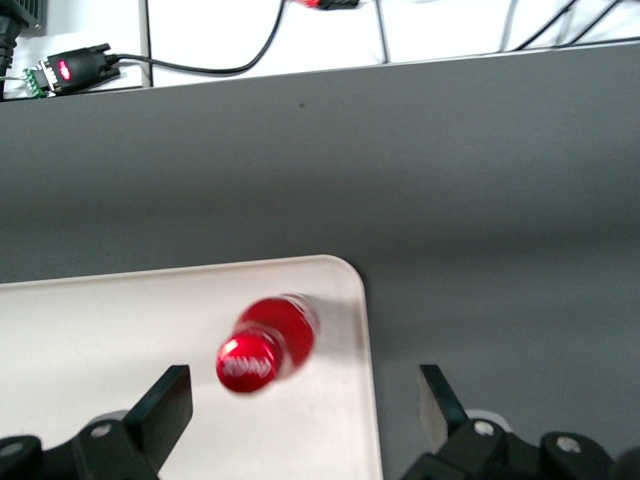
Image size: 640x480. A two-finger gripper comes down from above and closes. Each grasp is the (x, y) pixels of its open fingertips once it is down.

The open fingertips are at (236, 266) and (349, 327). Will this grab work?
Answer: No

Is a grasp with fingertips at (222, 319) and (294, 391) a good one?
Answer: Yes

